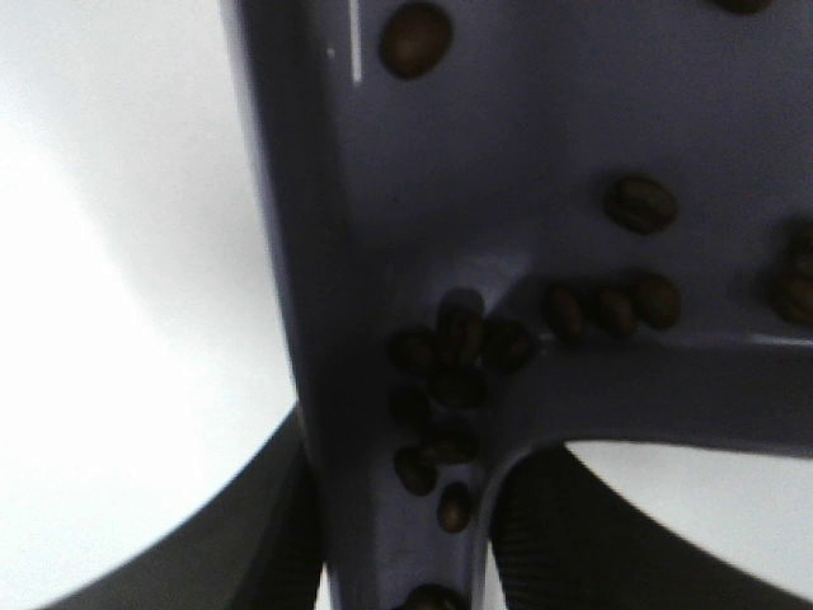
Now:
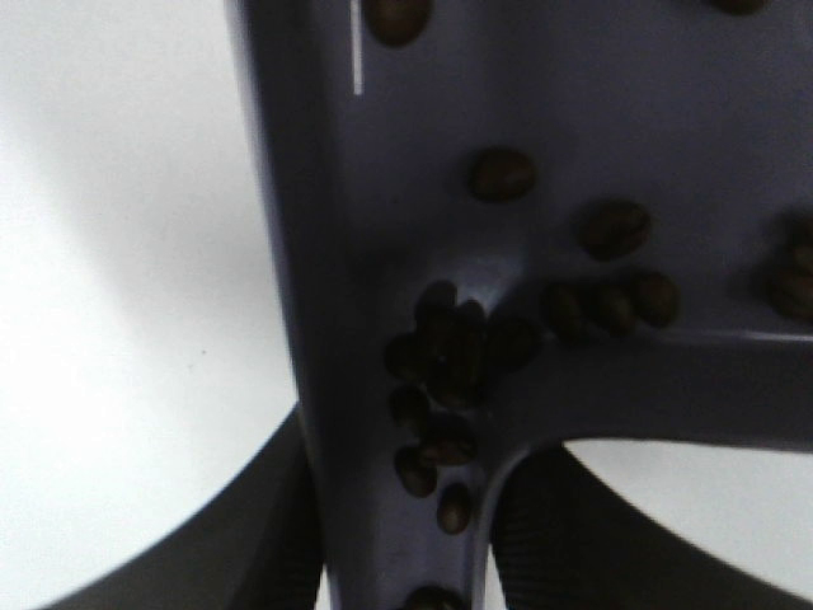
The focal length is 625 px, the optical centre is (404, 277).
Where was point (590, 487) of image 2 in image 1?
on the gripper
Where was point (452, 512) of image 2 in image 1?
moved
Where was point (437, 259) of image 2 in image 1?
moved
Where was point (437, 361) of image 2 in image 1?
moved
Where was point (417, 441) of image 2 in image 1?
moved
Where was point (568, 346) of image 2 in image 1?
moved
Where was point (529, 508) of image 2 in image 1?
on the gripper
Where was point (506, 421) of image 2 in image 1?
on the gripper
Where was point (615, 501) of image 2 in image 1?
on the gripper
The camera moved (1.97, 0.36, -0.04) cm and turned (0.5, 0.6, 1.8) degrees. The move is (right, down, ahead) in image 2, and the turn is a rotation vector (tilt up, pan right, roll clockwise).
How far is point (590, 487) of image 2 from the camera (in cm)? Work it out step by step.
Same point in image 1: it moves with the camera, so can't triangulate
Depth ≈ 8.5 cm
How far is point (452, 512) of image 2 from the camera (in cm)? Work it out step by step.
Same point in image 1: it moved, so can't triangulate
Depth ≈ 12.2 cm
